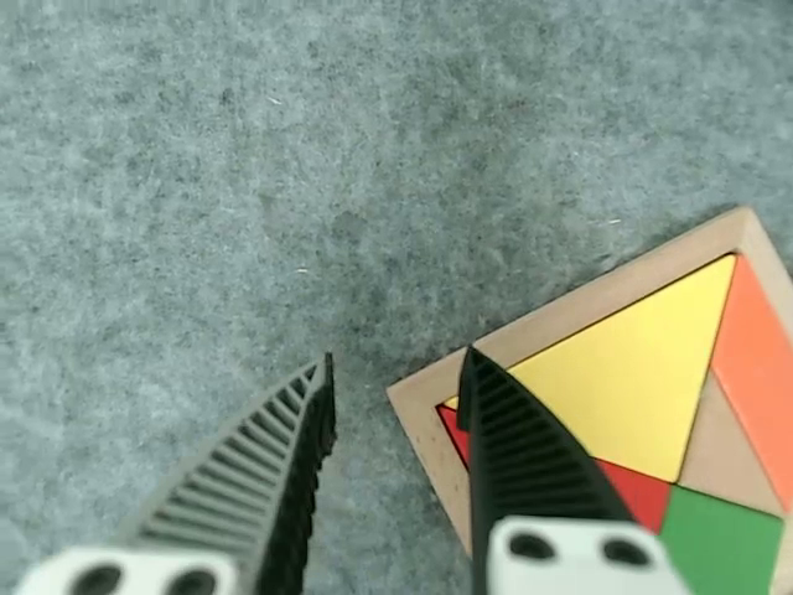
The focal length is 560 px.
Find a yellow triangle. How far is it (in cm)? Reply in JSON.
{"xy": [623, 381], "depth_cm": 14.6}
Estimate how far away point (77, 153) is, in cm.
14.5
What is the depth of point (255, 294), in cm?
14.5
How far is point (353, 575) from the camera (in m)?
0.144
